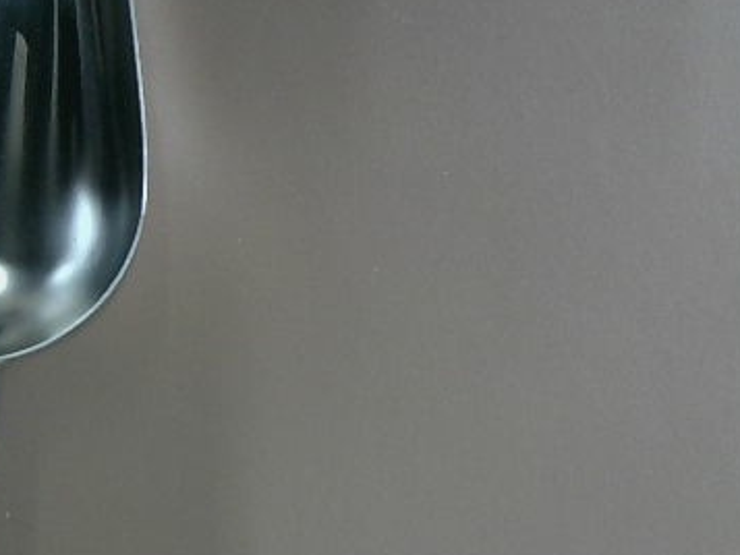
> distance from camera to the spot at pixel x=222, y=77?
About 31.6 cm.
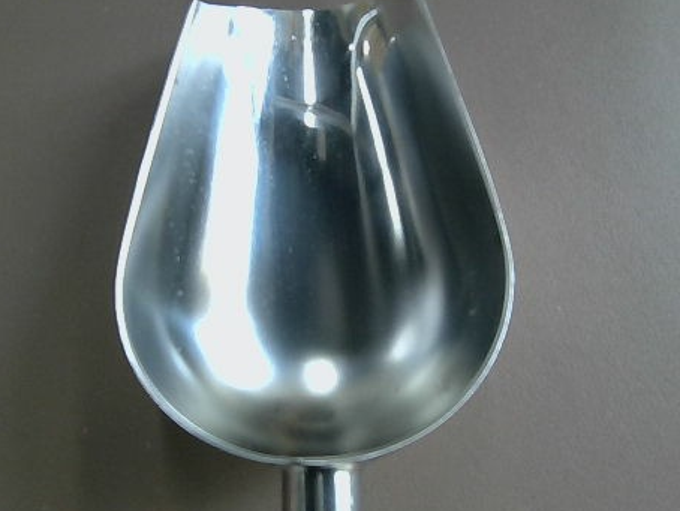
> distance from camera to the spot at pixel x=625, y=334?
About 20.7 cm.
